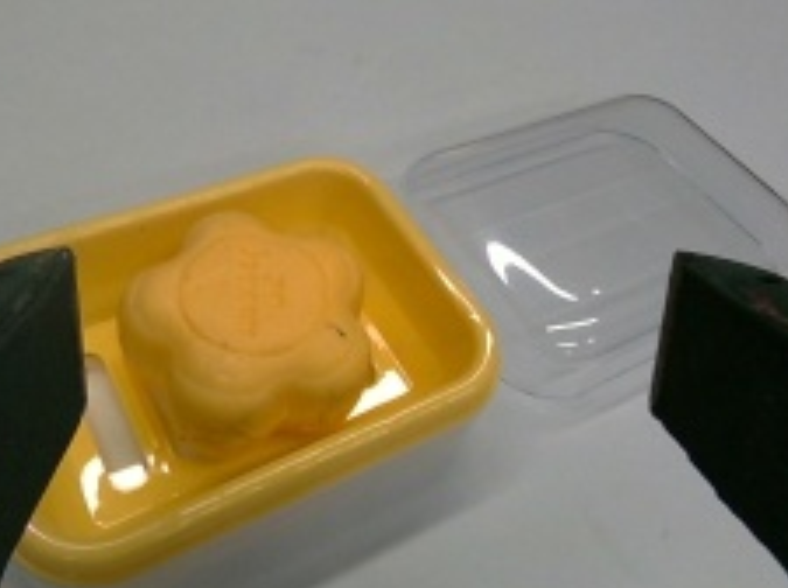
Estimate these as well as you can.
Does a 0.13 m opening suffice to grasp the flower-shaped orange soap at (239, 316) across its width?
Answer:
yes
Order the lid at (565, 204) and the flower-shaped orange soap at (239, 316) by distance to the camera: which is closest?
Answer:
flower-shaped orange soap
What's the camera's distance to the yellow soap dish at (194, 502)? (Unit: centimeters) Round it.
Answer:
16
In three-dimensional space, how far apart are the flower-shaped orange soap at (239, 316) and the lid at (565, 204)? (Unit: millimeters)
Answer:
159
